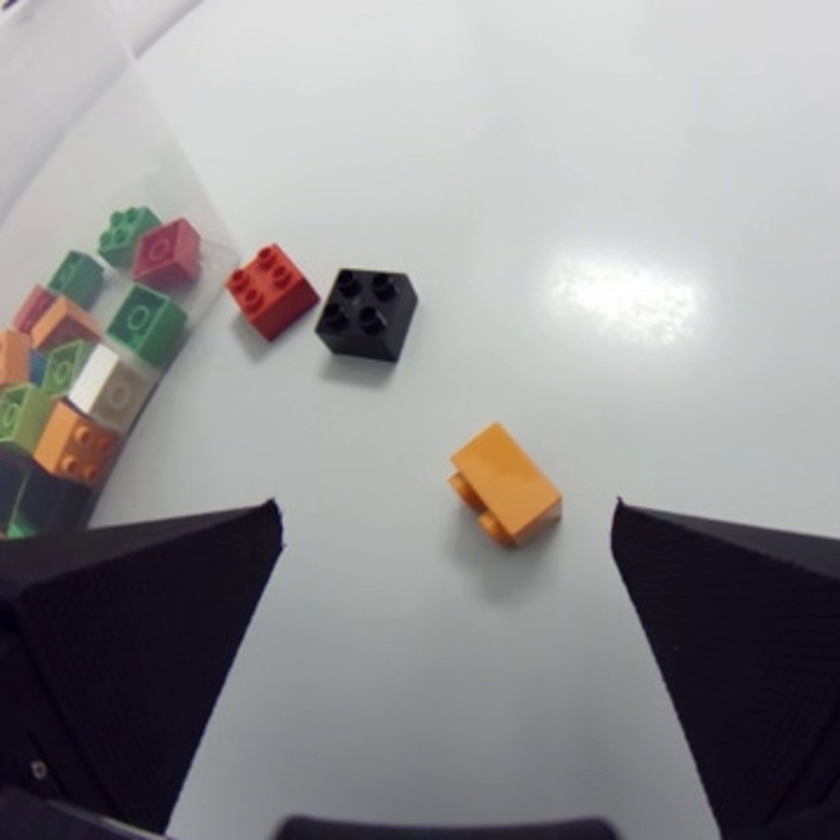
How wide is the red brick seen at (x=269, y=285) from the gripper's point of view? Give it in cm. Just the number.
3.2

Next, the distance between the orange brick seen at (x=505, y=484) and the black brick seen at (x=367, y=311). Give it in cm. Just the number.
9.1

